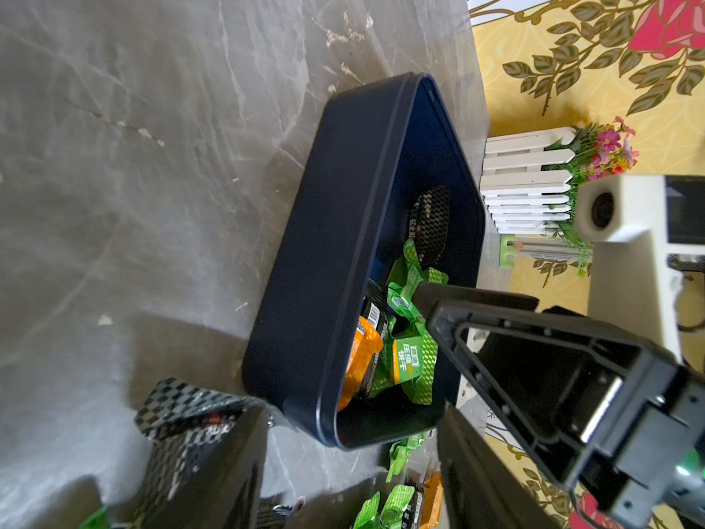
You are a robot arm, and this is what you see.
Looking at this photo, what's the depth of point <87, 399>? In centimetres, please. 10.2
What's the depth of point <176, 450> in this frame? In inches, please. 4.4
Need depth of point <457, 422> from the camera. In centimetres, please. 8.4
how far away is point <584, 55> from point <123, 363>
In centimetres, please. 59.2
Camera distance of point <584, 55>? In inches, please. 16.1
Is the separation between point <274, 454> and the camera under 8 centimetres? no
